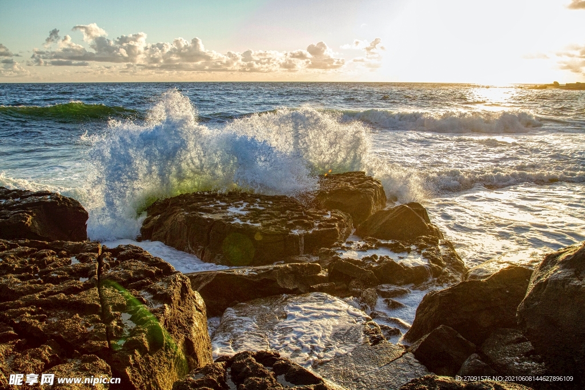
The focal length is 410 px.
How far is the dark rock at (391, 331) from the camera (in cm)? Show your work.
Opposite edges: (381, 331), (400, 331)
Actual size ≈ 16.0 cm
Size in pixels = 400 − 381 = 19 px
Distance from the camera = focal length × actual size ÷ size in pixels = 410 × 16.0 ÷ 19 = 345.3 cm
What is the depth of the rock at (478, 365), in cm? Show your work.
Opposite edges: (457, 372), (496, 372)
Actual size ≈ 23.5 cm
Size in pixels = 496 − 457 = 39 px
Distance from the camera = focal length × actual size ÷ size in pixels = 410 × 23.5 ÷ 39 = 247.1 cm
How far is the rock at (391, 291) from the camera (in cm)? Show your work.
Opposite edges: (376, 290), (410, 290)
Actual size ≈ 34.3 cm
Size in pixels = 410 − 376 = 34 px
Distance from the camera = focal length × actual size ÷ size in pixels = 410 × 34.3 ÷ 34 = 413.6 cm
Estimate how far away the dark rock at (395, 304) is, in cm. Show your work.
Opposite edges: (384, 298), (403, 307)
Actual size ≈ 19.7 cm
Size in pixels = √((403 − 384)² + (307 − 298)²) = 21 px
Distance from the camera = focal length × actual size ÷ size in pixels = 410 × 19.7 ÷ 21 = 384.6 cm
